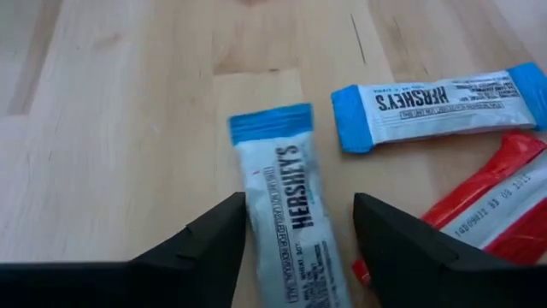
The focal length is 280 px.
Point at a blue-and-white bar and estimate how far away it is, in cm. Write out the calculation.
Position in the image: (291, 205)
Opposite edges: (251, 219), (322, 205)
Size in the image = sqrt((322 - 251)^2 + (219 - 205)^2) = 72 px
Real size ≈ 2.5 cm
Depth = focal length * real size / size in the image = 280 * 2.5 / 72 = 9.7 cm
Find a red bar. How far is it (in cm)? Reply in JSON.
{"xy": [491, 201], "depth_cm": 9.5}
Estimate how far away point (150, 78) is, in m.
0.136
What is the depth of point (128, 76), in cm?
13.7
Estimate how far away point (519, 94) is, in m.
0.120
